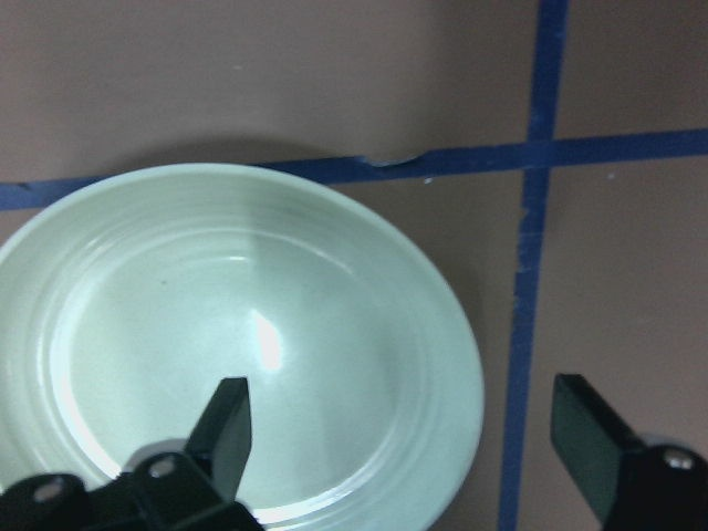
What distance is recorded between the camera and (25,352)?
0.200 metres

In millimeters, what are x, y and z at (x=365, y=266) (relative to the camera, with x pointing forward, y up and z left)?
(191, -1, -1)

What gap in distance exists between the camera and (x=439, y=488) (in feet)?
0.721

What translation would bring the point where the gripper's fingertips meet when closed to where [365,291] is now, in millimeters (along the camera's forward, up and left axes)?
(39, 28, 10)

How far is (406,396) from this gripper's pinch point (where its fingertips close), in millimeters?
60

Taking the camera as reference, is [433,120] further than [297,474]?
No

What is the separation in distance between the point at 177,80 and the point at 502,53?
11.2 cm

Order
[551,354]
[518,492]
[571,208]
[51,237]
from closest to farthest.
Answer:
1. [51,237]
2. [571,208]
3. [551,354]
4. [518,492]

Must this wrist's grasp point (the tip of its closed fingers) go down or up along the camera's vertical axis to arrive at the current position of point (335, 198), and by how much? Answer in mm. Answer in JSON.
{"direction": "up", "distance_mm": 60}

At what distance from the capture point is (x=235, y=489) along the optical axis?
129mm

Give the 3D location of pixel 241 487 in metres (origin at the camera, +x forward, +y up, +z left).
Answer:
(0.237, -0.102, 0.056)

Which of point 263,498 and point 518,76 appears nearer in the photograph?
point 518,76

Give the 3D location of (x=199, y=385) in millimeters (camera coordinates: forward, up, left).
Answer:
(216, -51, 68)

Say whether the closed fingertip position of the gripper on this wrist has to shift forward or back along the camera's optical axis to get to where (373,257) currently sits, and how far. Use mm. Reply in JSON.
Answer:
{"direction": "forward", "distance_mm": 28}

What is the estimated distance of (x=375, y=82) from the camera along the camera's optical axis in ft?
0.587

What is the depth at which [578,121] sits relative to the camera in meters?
0.185

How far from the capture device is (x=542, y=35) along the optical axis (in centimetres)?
17.5

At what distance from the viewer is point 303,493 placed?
23.9 cm

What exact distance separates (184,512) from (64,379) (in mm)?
159

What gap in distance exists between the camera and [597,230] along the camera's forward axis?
0.201 meters

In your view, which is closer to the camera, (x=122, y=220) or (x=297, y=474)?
(x=122, y=220)

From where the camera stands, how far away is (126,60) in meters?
0.174

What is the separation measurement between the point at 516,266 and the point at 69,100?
0.175 metres

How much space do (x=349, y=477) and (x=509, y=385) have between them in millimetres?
84

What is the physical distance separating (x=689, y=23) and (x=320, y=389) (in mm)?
192

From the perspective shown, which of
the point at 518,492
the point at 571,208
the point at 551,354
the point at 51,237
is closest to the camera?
the point at 51,237

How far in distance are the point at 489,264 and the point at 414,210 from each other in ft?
0.125
